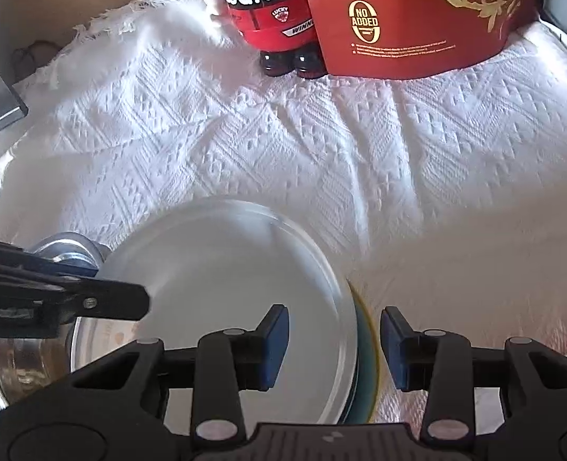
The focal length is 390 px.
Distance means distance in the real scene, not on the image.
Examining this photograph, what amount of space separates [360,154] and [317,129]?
0.055 meters

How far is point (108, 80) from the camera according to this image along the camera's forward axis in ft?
1.460

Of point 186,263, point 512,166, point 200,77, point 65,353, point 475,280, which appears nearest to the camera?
point 186,263

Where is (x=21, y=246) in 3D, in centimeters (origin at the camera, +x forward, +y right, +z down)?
(39.9, -32.1, 2.1)

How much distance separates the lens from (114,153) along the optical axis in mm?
435

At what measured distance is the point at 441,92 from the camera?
0.334 meters

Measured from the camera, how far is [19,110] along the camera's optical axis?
409mm

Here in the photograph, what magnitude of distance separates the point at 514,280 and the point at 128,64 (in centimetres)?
47.9

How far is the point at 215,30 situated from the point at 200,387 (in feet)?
1.458

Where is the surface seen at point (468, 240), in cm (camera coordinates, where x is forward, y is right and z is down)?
(26.5, 13.6, 0.8)

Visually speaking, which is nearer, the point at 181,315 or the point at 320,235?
the point at 181,315

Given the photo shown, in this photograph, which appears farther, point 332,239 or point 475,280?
point 332,239

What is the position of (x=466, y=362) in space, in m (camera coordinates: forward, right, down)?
(0.074, 0.039, 0.029)

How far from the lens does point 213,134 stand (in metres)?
0.398

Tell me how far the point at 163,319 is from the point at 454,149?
26.3cm

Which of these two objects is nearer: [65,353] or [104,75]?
[65,353]

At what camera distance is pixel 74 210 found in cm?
42.1

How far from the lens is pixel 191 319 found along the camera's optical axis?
17.2 cm

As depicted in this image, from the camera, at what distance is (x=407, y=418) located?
0.724 feet

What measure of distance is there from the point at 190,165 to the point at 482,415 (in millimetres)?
333

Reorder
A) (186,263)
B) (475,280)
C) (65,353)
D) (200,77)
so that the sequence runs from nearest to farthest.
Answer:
(186,263) → (475,280) → (65,353) → (200,77)

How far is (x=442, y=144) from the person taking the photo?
0.310 metres

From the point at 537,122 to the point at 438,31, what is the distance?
123mm
